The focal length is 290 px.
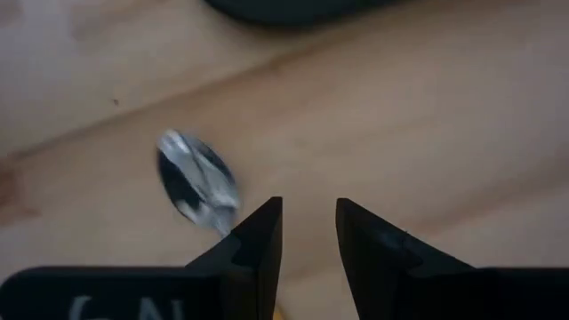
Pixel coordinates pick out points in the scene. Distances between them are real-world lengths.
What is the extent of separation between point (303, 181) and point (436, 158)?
0.089 m

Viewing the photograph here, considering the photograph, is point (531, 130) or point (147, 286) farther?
point (531, 130)

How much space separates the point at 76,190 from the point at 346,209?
0.641 ft

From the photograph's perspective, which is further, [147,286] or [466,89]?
[466,89]

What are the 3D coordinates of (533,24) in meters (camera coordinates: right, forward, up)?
(0.164, 0.189, 0.091)

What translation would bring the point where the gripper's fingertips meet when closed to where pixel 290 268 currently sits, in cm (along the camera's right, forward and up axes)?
(-0.8, 7.9, -5.0)

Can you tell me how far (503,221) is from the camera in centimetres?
18.3

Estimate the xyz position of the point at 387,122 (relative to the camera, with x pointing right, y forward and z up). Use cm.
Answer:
(6.8, 19.4, 2.7)

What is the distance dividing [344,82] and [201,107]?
10.1cm

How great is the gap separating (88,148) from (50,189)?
3.9 cm

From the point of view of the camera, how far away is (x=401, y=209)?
0.188 m

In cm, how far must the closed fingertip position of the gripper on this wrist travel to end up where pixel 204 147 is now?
10.2

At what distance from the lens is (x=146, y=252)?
0.633ft

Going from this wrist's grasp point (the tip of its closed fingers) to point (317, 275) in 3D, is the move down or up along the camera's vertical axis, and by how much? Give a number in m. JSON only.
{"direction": "down", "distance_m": 0.055}

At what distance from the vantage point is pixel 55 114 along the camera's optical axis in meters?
0.203

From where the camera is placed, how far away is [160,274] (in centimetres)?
3.6

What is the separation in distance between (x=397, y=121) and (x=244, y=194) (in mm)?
114

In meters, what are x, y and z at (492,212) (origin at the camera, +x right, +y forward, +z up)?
(0.132, 0.184, -0.032)

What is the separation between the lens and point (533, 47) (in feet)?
0.617

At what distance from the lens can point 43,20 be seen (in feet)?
0.690

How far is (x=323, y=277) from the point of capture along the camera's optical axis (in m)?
0.187

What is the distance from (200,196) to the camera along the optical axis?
0.189m

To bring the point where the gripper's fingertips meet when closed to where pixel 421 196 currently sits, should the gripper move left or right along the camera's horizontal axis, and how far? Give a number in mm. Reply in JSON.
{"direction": "right", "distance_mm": 78}

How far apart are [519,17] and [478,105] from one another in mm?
66

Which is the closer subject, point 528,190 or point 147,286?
point 147,286
